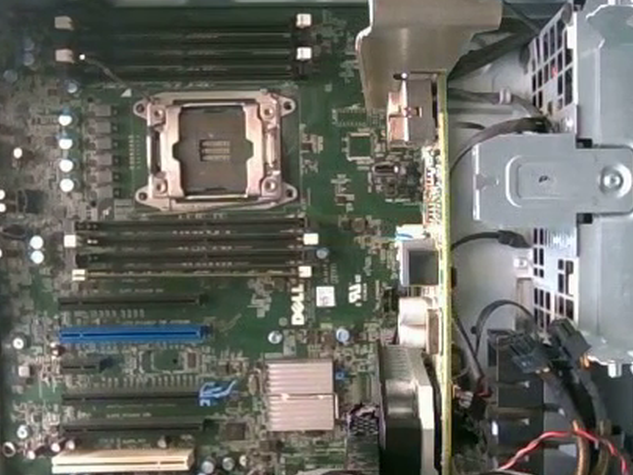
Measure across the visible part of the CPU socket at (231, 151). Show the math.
Actual span ≈ 8.4 cm
Opposite edges: (148, 153), (281, 150)
Span in pixels = √((281 − 148)² + (153 − 150)²) = 133 px
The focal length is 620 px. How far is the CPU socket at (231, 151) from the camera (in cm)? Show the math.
Distance from the camera = focal length × actual span ÷ span in pixels = 620 × 8.4 ÷ 133 = 39.2 cm
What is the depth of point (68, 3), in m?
0.38
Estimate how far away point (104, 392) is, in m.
0.40
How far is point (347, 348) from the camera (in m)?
0.40
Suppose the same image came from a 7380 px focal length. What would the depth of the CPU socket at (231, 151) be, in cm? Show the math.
Distance from the camera = focal length × actual span ÷ span in pixels = 7380 × 8.4 ÷ 133 = 466.1 cm
